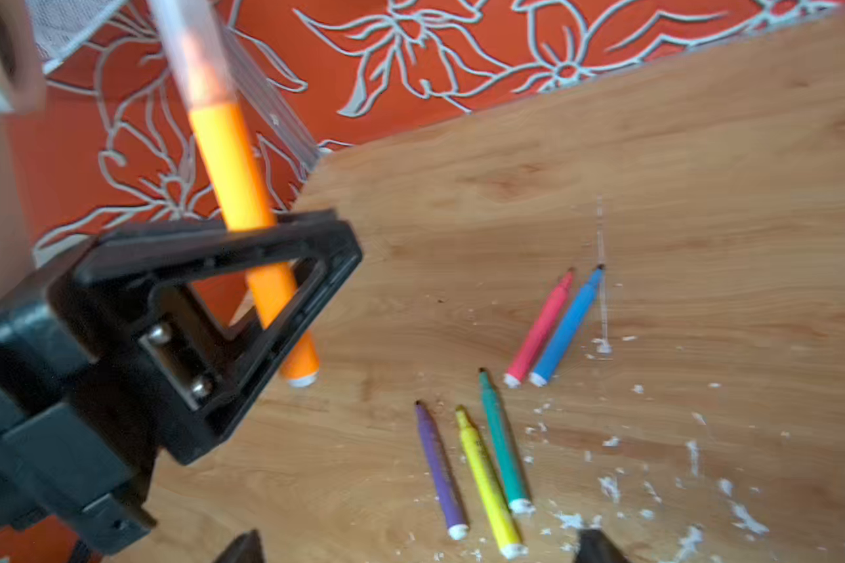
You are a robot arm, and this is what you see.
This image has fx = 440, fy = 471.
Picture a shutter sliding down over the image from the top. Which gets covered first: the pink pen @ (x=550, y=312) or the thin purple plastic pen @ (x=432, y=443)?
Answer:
The pink pen
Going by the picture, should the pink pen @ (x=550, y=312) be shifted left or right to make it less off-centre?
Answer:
Left
